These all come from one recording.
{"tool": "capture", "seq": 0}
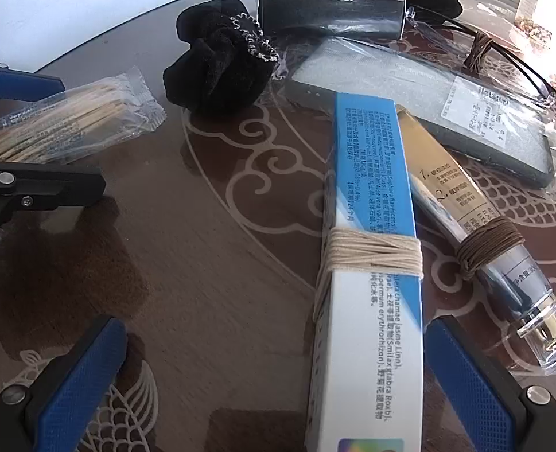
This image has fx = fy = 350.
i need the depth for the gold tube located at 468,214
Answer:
roughly 4.9 inches
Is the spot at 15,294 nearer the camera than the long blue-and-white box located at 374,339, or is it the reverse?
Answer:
the long blue-and-white box located at 374,339
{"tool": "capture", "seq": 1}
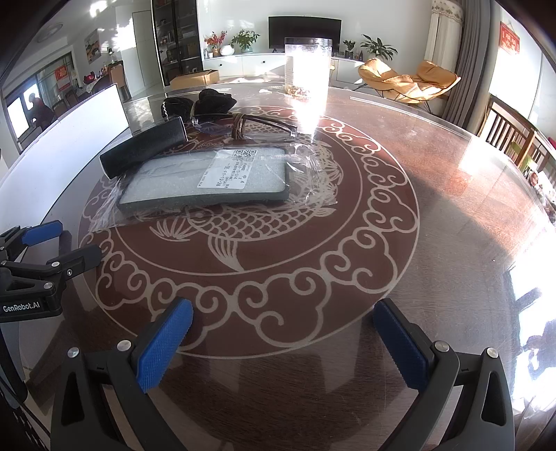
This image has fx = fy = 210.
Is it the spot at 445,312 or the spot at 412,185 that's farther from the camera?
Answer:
the spot at 412,185
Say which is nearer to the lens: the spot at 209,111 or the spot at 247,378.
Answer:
the spot at 247,378
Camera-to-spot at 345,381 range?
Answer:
roughly 4.0 inches
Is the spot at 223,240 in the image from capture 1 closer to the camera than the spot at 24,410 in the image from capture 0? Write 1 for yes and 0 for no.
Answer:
0
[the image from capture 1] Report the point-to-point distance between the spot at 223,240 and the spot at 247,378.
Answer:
roughly 4.0 inches
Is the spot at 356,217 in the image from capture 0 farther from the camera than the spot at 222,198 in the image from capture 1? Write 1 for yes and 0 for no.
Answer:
0
